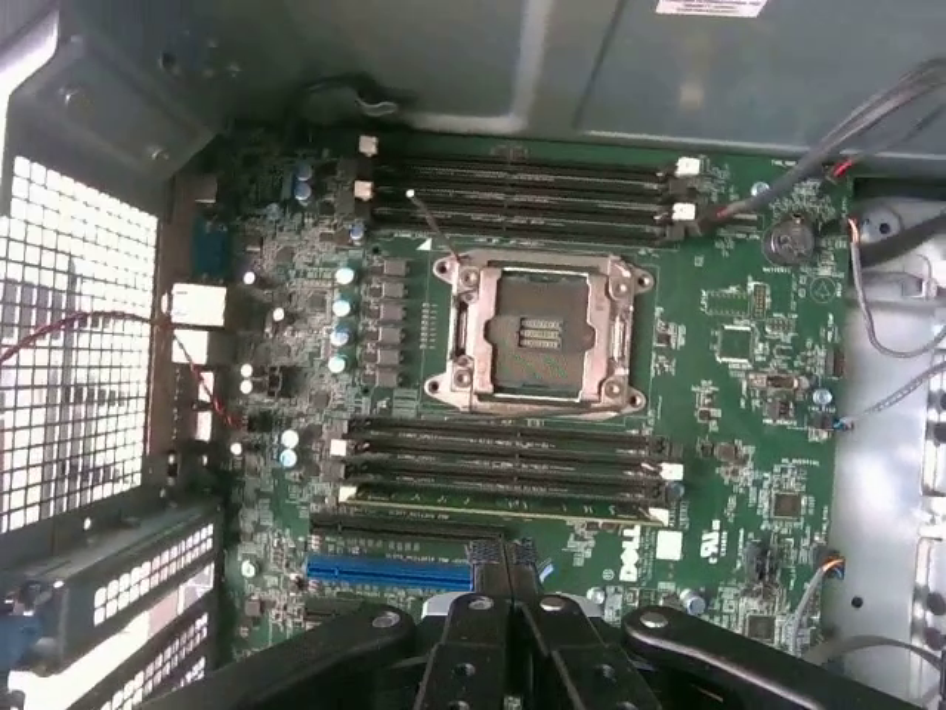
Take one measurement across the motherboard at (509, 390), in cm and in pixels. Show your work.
True span ≈ 28.8 cm
Opposite edges: (231, 395), (840, 385)
Span in pixels = √((840 - 231)² + (395 - 385)²) = 609 px
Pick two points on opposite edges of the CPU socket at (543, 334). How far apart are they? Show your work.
True span ≈ 8.4 cm
Opposite edges: (450, 330), (631, 339)
Span in pixels = √((631 - 450)² + (339 - 330)²) = 181 px
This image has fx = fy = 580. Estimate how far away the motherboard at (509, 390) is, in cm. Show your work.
Depth = focal length × true span / span in pixels = 580 × 28.8 / 609 = 27.4 cm
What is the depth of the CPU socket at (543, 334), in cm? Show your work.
Depth = focal length × true span / span in pixels = 580 × 8.4 / 181 = 26.9 cm
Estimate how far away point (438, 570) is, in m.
0.27
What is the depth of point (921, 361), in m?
0.28
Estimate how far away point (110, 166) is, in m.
0.20
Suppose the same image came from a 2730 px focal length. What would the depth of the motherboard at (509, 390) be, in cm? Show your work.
Depth = focal length × true span / span in pixels = 2730 × 28.8 / 609 = 129.1 cm
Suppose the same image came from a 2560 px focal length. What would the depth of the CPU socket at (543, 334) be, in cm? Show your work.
Depth = focal length × true span / span in pixels = 2560 × 8.4 / 181 = 118.8 cm
